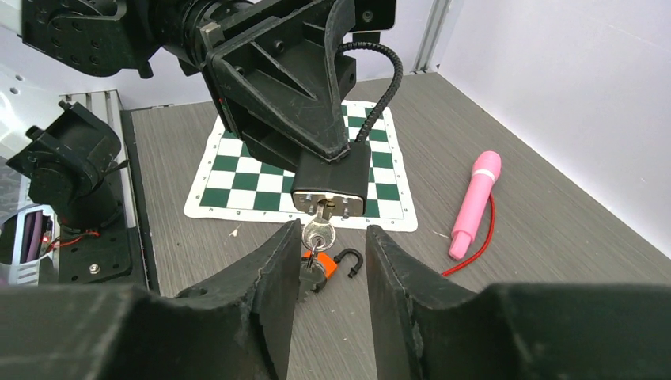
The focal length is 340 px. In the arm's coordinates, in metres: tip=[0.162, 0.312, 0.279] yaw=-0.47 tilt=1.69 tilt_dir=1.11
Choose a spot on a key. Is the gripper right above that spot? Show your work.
Key: at (319, 231)
Going straight down, the gripper lands at: (330, 229)
Error right in the picture ≈ -0.004 m
Error up in the picture ≈ -0.001 m
Picture right, in the arm's axes = (cos(yaw), sin(yaw)) = (cos(-0.47), sin(-0.47)) = (0.892, -0.453)
Picture up, in the arm's axes = (-sin(yaw), cos(yaw)) = (0.453, 0.892)
Move = error right × picture right + error up × picture up = -0.004 × (0.892, -0.453) + (-0.001) × (0.453, 0.892) = (-0.004, 0.001) m
Target = tip + move = (0.162, 0.312) + (-0.004, 0.001) = (0.158, 0.313) m
Distance to move = √((-0.004)² + 0.001²) = 0.004 m
Lined up (within 0.02 m)? 0.004 < 0.02, so yes
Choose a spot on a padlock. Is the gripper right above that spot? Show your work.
Padlock: at (334, 180)
Going straight down, the gripper lands at: (330, 229)
Error right in the picture ≈ 0.000 m
Error up in the picture ≈ 0.015 m
Picture right, in the arm's axes = (cos(yaw), sin(yaw)) = (cos(-0.47), sin(-0.47)) = (0.892, -0.453)
Picture up, in the arm's axes = (-sin(yaw), cos(yaw)) = (0.453, 0.892)
Move = error right × picture right + error up × picture up = 0.000 × (0.892, -0.453) + 0.015 × (0.453, 0.892) = (0.007, 0.013) m
Target = tip + move = (0.162, 0.312) + (0.007, 0.013) = (0.169, 0.325) m
Distance to move = √(0.007² + 0.013²) = 0.015 m
Lined up (within 0.02 m)? 0.015 < 0.02, so yes
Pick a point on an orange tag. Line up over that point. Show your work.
Orange tag: at (329, 262)
Going straight down, the gripper lands at: (330, 229)
Error right in the picture ≈ 0.026 m
Error up in the picture ≈ 0.150 m (as if seen from straight overhead; perspective puts the point's pixel below the landing spot)
Picture right, in the arm's axes = (cos(yaw), sin(yaw)) = (cos(-0.47), sin(-0.47)) = (0.892, -0.453)
Picture up, in the arm's axes = (-sin(yaw), cos(yaw)) = (0.453, 0.892)
Move = error right × picture right + error up × picture up = 0.026 × (0.892, -0.453) + 0.150 × (0.453, 0.892) = (0.091, 0.122) m
Target = tip + move = (0.162, 0.312) + (0.091, 0.122) = (0.253, 0.434) m
Distance to move = √(0.091² + 0.122²) = 0.152 m
Already lined up (within 0.02 m)? 0.152 ≥ 0.02, so no
